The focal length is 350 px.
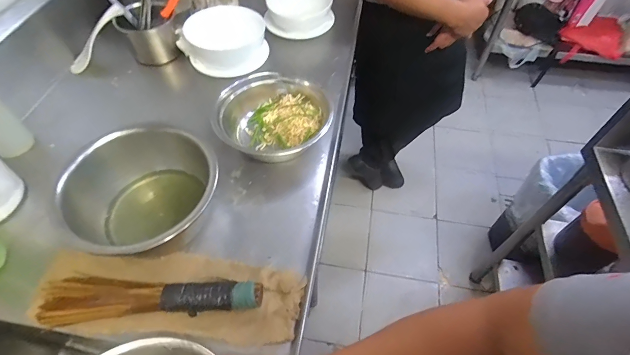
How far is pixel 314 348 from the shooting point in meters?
1.250

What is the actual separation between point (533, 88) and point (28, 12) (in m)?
2.673

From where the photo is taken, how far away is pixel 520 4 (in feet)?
7.649

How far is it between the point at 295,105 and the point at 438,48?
0.601 meters

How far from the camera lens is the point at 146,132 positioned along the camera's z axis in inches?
21.56

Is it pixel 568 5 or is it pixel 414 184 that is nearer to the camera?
pixel 414 184

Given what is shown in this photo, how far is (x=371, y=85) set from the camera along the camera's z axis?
4.297ft

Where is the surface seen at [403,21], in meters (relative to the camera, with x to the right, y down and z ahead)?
(0.262, -0.462, 1.023)

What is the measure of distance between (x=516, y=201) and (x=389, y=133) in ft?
1.781

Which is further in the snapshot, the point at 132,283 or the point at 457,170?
the point at 457,170

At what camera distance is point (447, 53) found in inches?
42.46

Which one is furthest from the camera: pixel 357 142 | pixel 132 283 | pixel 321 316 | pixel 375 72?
pixel 357 142

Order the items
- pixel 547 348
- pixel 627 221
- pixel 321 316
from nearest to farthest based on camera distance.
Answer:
pixel 547 348
pixel 627 221
pixel 321 316

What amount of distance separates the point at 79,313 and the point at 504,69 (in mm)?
2477

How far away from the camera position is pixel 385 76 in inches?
49.45

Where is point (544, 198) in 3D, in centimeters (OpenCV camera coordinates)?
(79.3, 7.3, 119.5)

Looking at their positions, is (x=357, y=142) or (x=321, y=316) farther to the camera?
(x=357, y=142)

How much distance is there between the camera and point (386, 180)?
5.499 feet

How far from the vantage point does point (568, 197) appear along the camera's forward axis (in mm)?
916

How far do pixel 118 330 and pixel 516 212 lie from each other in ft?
4.327

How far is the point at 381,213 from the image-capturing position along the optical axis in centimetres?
162.9

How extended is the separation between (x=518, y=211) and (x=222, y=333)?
1.196 m

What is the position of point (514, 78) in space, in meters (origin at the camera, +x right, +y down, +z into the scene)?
(1.305, -0.650, 2.263)
